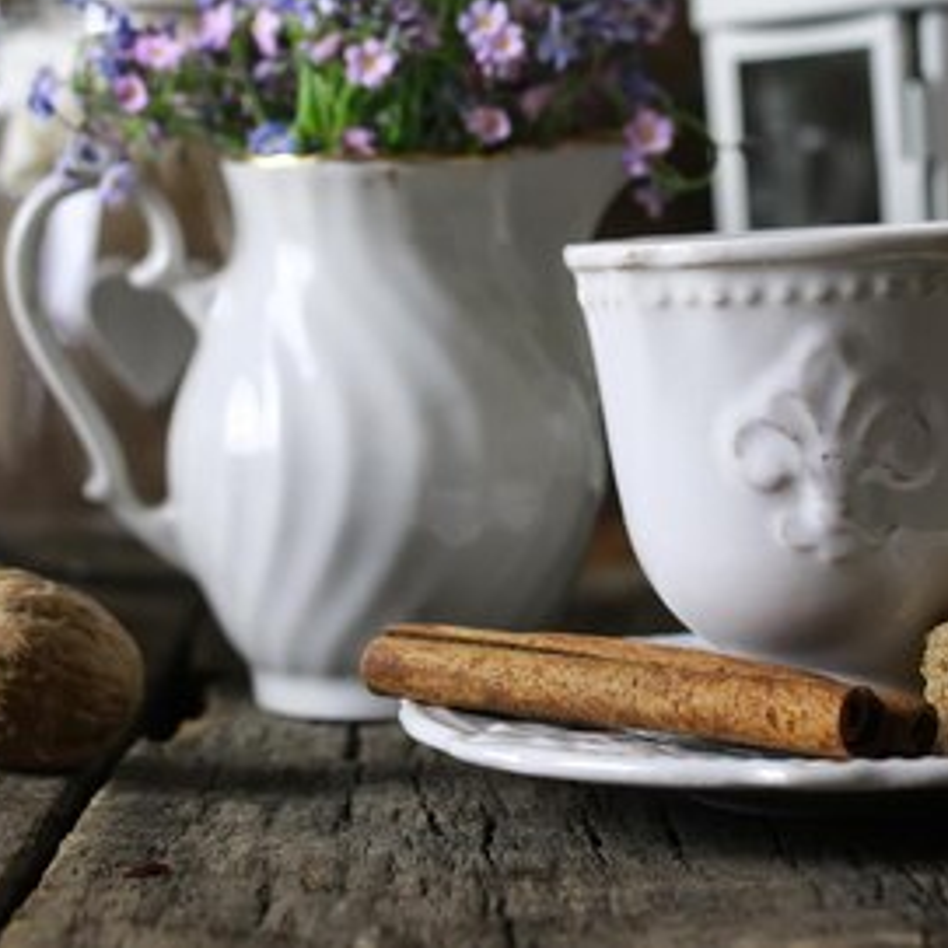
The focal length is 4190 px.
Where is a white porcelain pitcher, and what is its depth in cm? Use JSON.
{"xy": [358, 400], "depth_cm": 74.5}
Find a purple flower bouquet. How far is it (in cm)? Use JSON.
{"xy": [397, 22], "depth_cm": 74.2}
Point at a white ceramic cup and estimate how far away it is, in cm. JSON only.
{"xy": [865, 421], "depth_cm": 66.9}
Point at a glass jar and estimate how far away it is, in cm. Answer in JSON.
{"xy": [89, 236], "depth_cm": 90.4}
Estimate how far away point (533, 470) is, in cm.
75.2
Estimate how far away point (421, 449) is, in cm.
74.4
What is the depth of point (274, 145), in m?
0.76
